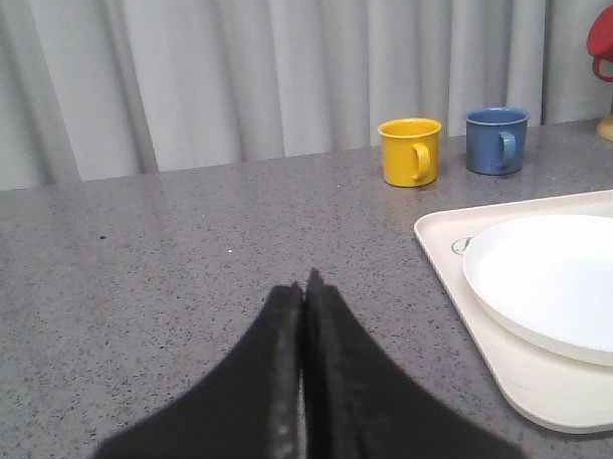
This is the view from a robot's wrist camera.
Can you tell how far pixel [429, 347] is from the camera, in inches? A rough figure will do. 14 in
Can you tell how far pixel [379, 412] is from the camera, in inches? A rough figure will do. 3 in
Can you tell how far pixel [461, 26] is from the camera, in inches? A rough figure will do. 27 in
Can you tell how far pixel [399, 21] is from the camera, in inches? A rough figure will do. 27 in
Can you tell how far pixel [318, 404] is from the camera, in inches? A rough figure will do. 3 in
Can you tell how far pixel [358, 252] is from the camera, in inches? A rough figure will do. 19 in
